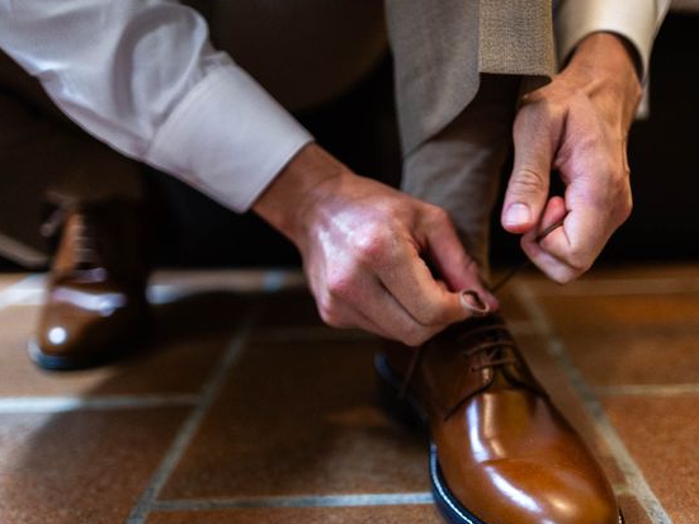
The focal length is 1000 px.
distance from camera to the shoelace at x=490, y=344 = 66 cm
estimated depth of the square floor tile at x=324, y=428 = 76 cm
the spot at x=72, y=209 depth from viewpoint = 91 cm
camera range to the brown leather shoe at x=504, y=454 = 62 cm
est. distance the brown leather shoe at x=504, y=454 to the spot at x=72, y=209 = 50 cm
